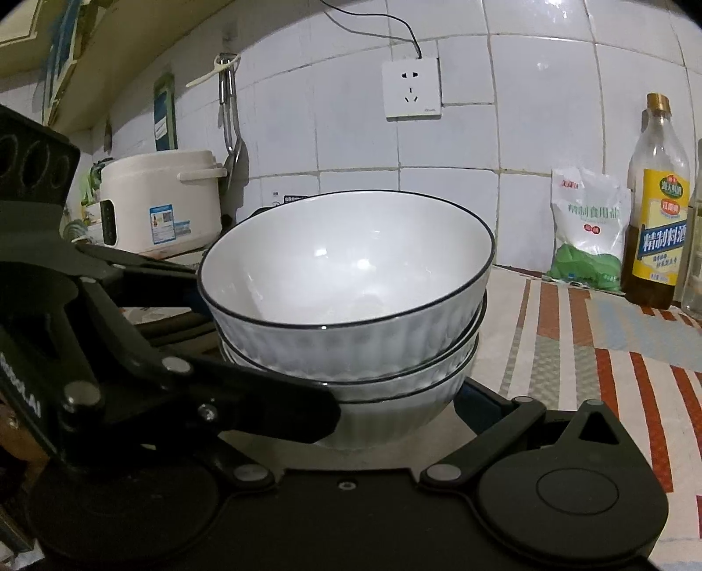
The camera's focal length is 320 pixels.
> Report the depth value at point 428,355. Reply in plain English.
Somewhere near 9.2 cm.
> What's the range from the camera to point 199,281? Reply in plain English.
Maybe 10.9 cm.
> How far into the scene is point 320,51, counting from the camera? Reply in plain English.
43.9 cm, roughly.
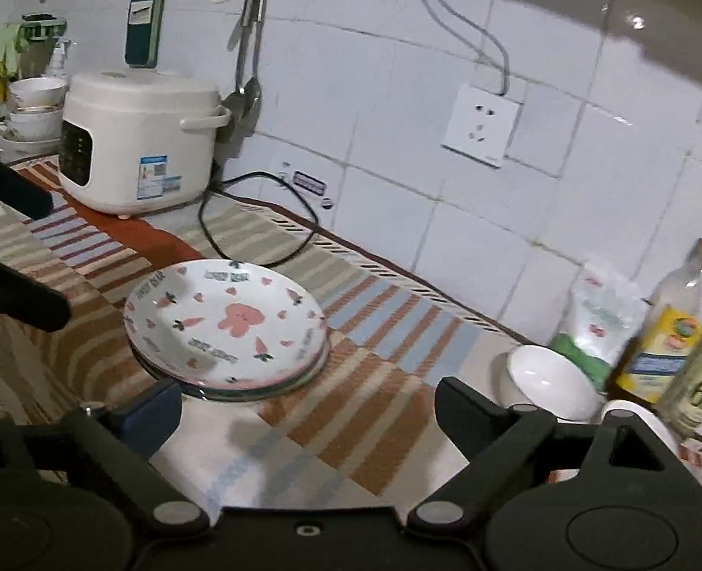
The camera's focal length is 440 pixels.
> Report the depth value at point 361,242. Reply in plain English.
Somewhere near 71.2 cm.
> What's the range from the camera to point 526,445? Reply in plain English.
Maybe 7.7 cm.
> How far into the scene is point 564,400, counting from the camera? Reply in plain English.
46.3 cm, roughly.
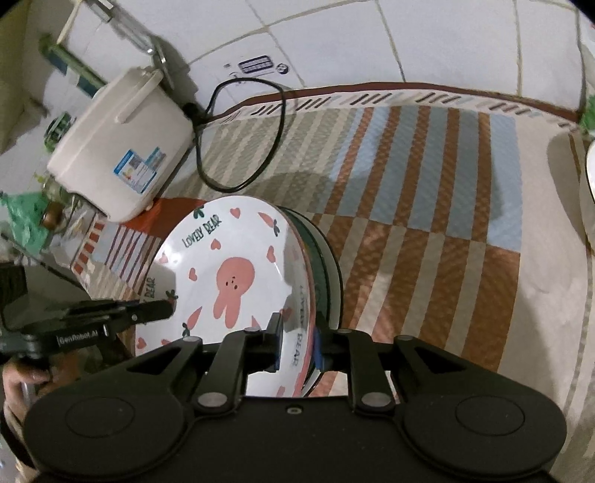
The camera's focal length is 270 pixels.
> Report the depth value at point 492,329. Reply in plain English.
Somewhere near 15.0 cm.
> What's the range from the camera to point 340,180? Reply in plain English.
Maybe 26.7 cm.
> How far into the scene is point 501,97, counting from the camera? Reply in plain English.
21.0 cm, roughly.
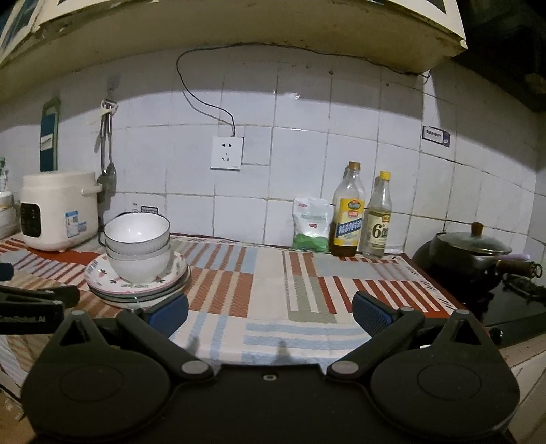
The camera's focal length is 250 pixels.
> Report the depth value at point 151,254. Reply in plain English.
Somewhere near 37.6 cm.
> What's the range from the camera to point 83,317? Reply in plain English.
Maybe 7.0 cm.
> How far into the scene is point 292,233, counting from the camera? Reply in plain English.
74.5 cm, roughly.
